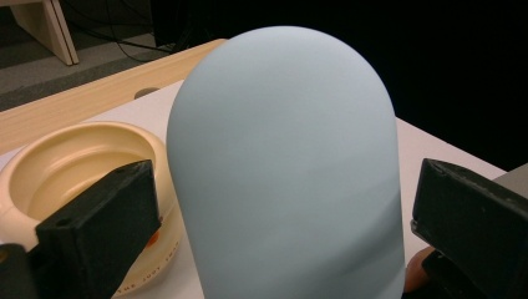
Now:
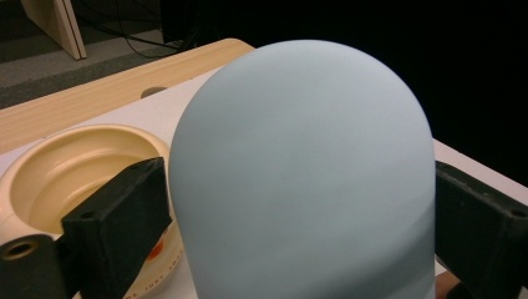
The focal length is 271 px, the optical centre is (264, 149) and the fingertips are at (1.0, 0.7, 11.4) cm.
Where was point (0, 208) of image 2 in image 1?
[0, 202]
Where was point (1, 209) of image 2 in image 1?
[1, 203]
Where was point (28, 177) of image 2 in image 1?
[25, 174]
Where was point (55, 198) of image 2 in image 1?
[53, 193]
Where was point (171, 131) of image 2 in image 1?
[165, 130]
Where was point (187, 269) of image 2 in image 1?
[189, 255]
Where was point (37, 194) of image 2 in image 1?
[36, 189]
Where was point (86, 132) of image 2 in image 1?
[81, 130]
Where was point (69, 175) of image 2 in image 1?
[66, 170]
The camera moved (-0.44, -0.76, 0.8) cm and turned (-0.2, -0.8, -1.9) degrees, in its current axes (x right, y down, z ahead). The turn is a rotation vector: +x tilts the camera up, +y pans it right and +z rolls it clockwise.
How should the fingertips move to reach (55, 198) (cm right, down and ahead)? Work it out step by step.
In image 1: (53, 193)
Lens distortion: small, but the shift is too small to rely on once the turn is undone
Estimated depth ≈ 19.3 cm
Right of the camera = (x - centre x) × depth / focal length = (55 - 264) × 19.3 / 271 = -14.9 cm
Down from the camera = (y - centre y) × depth / focal length = (198 - 149) × 19.3 / 271 = 3.5 cm
Offset = (right, down, depth) - fingertips = (-14.9, 3.5, 19.3) - (1.0, 0.7, 11.4) = (-15.9, 2.8, 7.9) cm
Would closing now pinch that exact spot? no
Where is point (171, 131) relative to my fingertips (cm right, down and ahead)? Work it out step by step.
In image 1: (165, 130)
Lens distortion: small
Corrected for the turn = (165, 130) rotated by (0.2, 0.8, 1.9) degrees = (170, 126)
Disparity in y = 126 - 131 = -5 px, too small to triangulate
Estimated depth ≈ 33.6 cm
Right of the camera = (x - centre x) × depth / focal length = (171 - 264) × 33.6 / 271 = -11.5 cm
Down from the camera = (y - centre y) × depth / focal length = (131 - 149) × 33.6 / 271 = -2.2 cm
Offset = (right, down, depth) - fingertips = (-11.5, -2.2, 33.6) - (1.0, 0.7, 11.4) = (-12.5, -2.9, 22.2) cm
Would closing now pinch that exact spot? no
